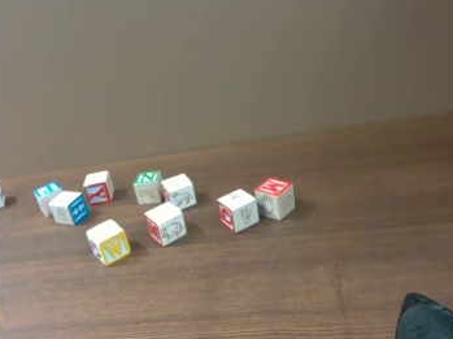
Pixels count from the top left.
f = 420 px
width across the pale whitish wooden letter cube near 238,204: 0.041 meters.
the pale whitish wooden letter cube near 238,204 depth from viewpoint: 0.427 meters.
